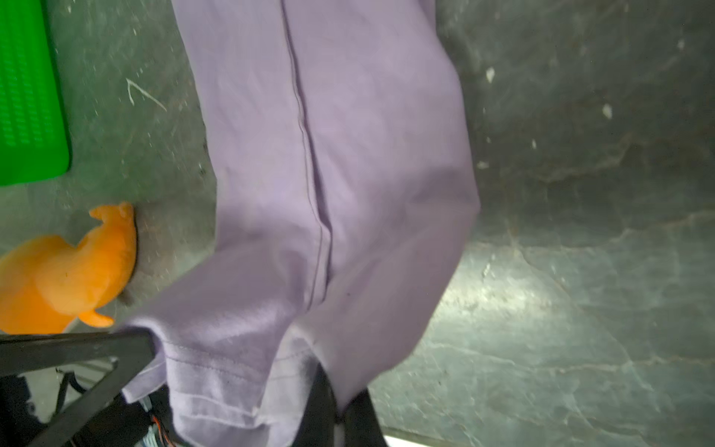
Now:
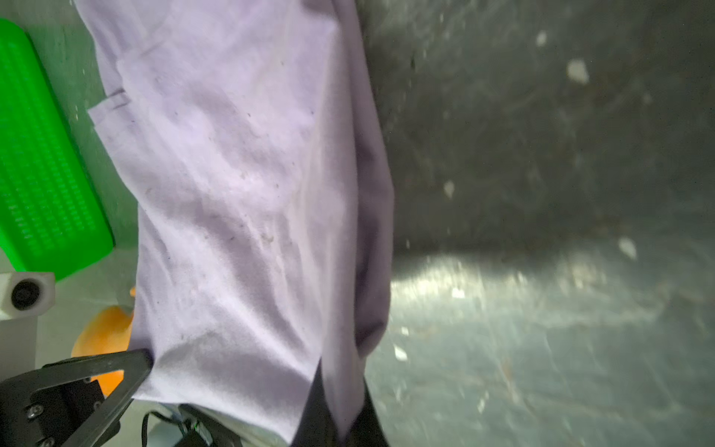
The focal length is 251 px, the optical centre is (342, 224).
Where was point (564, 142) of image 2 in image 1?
[576, 37]
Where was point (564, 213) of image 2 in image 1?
[570, 89]
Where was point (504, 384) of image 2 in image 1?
[509, 242]
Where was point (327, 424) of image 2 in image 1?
on the gripper
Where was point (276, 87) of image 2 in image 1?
out of view
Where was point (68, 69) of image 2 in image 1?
out of view
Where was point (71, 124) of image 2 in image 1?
[54, 20]
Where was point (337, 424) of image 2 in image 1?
on the gripper
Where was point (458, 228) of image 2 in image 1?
[492, 108]
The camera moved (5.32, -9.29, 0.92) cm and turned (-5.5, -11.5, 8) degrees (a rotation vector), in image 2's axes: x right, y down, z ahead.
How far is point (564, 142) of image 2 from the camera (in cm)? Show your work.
Match in image 1: (576, 37)
Lens distortion: small, but non-square pixels can throw off triangulation
Depth ≈ 8.5 cm
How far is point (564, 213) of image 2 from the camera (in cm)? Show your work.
Match in image 1: (570, 89)
Lens distortion: small, but non-square pixels can throw off triangulation
Depth ≈ 9.1 cm
